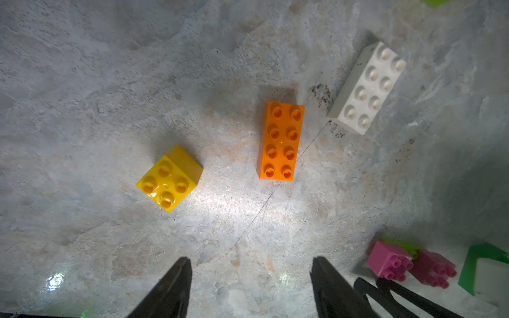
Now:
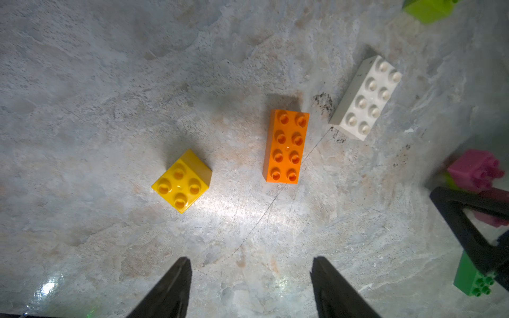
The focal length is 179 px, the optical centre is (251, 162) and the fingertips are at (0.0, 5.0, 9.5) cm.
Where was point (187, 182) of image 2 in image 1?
[173, 180]
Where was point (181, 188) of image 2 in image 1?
[168, 186]
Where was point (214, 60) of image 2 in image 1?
[203, 49]
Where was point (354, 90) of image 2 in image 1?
[353, 80]
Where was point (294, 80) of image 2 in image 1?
[289, 71]
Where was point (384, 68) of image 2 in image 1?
[386, 56]
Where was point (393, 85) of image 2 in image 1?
[396, 74]
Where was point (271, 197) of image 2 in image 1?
[266, 194]
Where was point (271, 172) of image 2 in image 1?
[264, 168]
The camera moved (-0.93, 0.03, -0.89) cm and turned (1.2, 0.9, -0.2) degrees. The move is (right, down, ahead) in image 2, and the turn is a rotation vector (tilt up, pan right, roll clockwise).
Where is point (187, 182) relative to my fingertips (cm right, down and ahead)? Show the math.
Same point in image 1: (173, 180)
Lens distortion: small
Without the rotation = (173, 180) rotated by (-1.2, -0.9, 0.2) degrees = (169, 184)
Disparity in x = 169 - 187 = -18 px
Pixels from centre = 169 - 251 = -82 px
Depth = (focal length * move right - pixels from centre * move ahead) / disparity = (179 * (-0.93) - (-82) * (-0.89)) / (-18) = (-166.47 - 72.98) / (-18) = -239.45 / (-18) = 13.3 cm
Right of the camera = (x - centre x) * depth / focal length = (187 - 251) * 13.3 / 179 = -4.8 cm
Down from the camera = (y - centre y) * depth / focal length = (182 - 162) * 13.3 / 179 = 1.5 cm
From the fingertips = (right, down, depth) - fingertips = (-4.8, 1.5, 13.3) - (0.0, 5.0, 9.5) = (-4.8, -3.5, 3.8) cm
Between the fingers? no
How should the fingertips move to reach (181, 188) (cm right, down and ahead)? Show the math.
Same point in image 1: (168, 186)
Lens distortion: small
Without the rotation = (168, 186) rotated by (-1.2, -0.9, 0.2) degrees = (164, 190)
Disparity in x = 164 - 181 = -17 px
Pixels from centre = 164 - 251 = -87 px
Depth = (focal length * move right - pixels from centre * move ahead) / disparity = (179 * (-0.93) - (-87) * (-0.89)) / (-17) = (-166.47 - 77.43) / (-17) = -243.9 / (-17) = 14.3 cm
Right of the camera: about -5.6 cm
Down from the camera: about 1.9 cm
From the fingertips = (right, down, depth) - fingertips = (-5.6, 1.9, 14.3) - (0.0, 5.0, 9.5) = (-5.6, -3.1, 4.8) cm
Between the fingers? no
